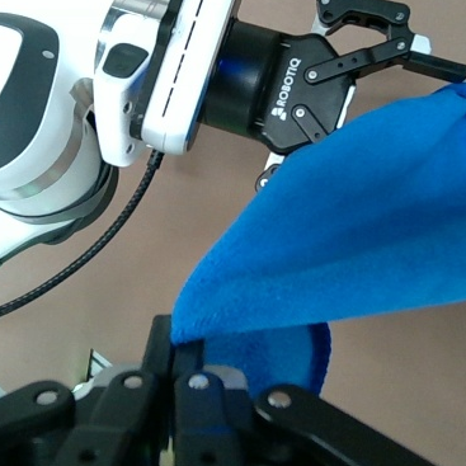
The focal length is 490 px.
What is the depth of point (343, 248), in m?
0.170
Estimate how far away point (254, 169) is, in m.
0.643
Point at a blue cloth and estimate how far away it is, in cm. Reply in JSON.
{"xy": [404, 212], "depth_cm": 18.7}
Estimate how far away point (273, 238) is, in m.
0.166
